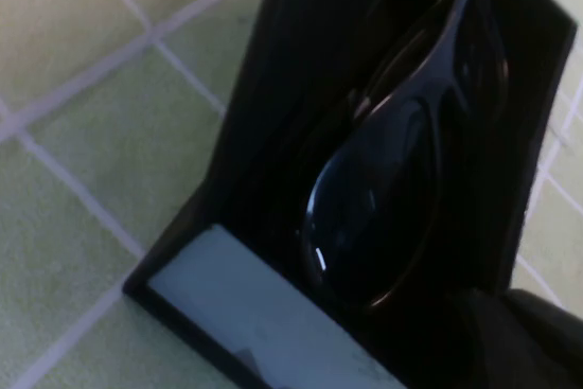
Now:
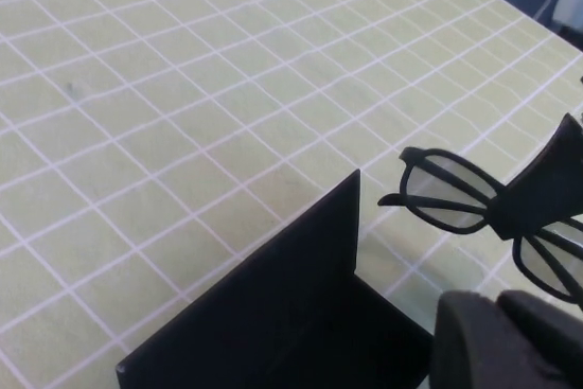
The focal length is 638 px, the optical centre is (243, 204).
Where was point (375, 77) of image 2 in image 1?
out of view
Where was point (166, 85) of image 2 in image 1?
out of view
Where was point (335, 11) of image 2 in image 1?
out of view
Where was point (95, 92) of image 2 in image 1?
out of view
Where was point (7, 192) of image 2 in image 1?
out of view
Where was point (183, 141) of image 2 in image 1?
out of view
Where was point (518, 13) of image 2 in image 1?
out of view
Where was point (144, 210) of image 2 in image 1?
out of view
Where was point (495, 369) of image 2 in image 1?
on the gripper
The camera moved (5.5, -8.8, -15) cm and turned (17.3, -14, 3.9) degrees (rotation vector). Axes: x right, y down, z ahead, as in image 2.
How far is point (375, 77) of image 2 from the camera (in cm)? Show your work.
Same point in image 1: out of view, so can't triangulate
Estimated depth ≈ 57.3 cm
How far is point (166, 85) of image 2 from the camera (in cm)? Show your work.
Same point in image 1: out of view, so can't triangulate
Estimated depth ≈ 48.9 cm
